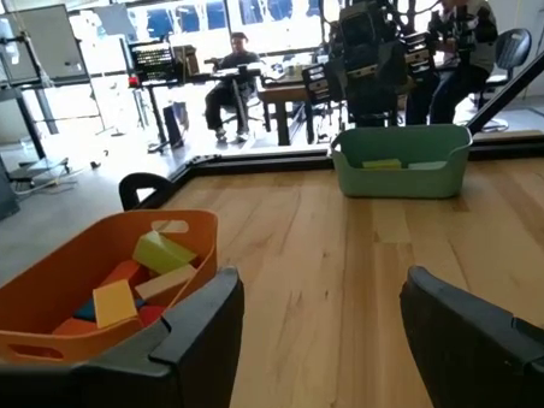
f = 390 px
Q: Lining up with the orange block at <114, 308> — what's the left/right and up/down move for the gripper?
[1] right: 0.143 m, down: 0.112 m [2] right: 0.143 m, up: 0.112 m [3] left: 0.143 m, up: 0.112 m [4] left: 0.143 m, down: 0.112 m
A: 4
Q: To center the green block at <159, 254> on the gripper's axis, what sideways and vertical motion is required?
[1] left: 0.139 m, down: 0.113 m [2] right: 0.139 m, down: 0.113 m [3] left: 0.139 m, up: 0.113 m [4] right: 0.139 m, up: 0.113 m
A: 1
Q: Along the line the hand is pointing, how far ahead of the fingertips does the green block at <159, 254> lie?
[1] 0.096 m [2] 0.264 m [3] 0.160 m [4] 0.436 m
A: 2
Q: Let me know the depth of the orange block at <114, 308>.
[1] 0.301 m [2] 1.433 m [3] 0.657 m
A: 1
